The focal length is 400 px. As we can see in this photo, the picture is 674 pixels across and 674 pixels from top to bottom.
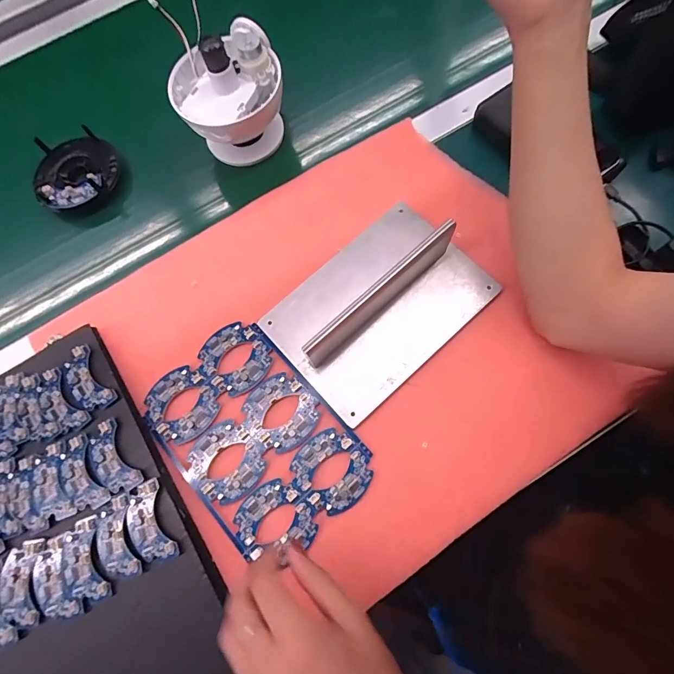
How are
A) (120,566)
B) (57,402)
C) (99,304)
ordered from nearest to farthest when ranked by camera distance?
(120,566) → (57,402) → (99,304)

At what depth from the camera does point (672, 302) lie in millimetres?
282

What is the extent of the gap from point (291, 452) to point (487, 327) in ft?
0.71

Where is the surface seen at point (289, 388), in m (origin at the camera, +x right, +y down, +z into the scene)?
(-0.045, 0.049, 0.375)

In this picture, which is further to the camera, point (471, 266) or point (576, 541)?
point (471, 266)

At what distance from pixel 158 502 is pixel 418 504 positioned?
0.22 metres

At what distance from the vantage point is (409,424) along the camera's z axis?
1.190 feet

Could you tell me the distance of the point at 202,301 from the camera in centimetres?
41.0

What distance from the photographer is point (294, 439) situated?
0.36m

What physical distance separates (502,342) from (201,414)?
0.29 meters

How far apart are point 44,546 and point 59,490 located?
45 mm

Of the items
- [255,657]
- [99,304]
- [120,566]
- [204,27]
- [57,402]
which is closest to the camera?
[255,657]

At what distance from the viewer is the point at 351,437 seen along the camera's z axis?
359mm

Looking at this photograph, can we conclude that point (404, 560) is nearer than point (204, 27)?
Yes

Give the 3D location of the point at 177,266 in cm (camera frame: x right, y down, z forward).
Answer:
(-17.0, -7.5, 42.1)

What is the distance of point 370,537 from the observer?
342 mm

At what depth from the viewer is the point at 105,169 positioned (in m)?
0.47

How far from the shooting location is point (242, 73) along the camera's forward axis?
413mm

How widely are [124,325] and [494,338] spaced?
36.7 centimetres

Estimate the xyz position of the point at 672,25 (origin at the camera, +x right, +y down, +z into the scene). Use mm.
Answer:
(343, -319, 405)

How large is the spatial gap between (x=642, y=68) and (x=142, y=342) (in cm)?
60.8

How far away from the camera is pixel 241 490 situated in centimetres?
35.3

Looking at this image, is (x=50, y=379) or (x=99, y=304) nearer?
(x=50, y=379)
